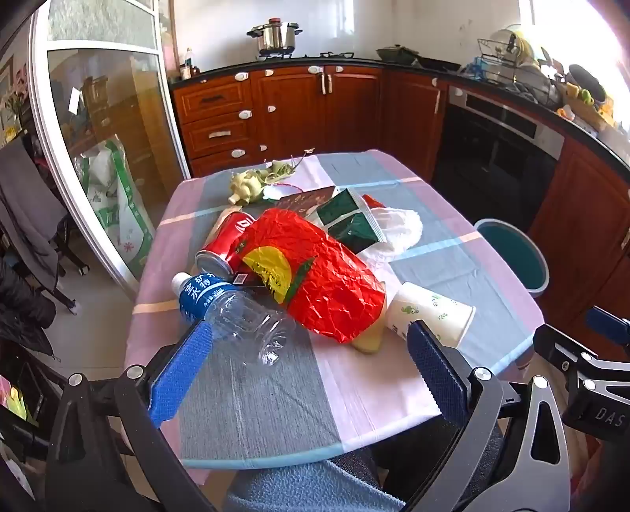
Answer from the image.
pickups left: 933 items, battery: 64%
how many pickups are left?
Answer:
There are 933 items left to pick up.
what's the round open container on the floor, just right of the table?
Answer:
It's a teal plastic bucket or bin.
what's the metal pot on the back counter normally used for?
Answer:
It's normally used for cooking food on a stove.
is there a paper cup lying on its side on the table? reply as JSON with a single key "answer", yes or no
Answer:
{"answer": "yes"}
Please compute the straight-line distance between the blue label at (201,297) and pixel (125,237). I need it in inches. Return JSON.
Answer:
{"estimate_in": 34.2}
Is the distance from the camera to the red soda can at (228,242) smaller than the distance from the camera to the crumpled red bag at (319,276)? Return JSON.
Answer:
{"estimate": false}
